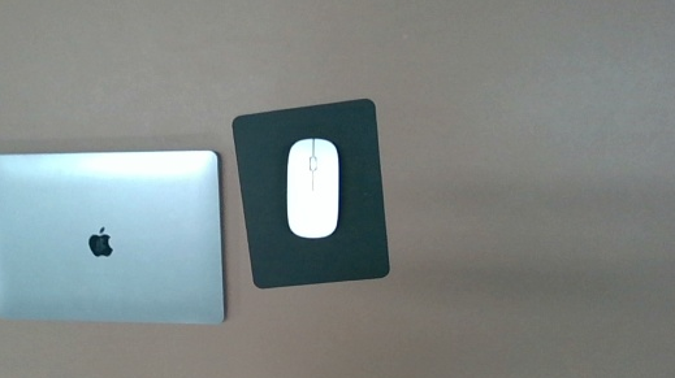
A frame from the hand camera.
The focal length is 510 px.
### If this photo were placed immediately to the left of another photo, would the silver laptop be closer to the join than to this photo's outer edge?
no

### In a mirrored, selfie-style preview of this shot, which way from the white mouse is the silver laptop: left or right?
right

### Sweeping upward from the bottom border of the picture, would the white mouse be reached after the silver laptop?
yes

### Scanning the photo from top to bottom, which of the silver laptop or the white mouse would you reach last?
the silver laptop

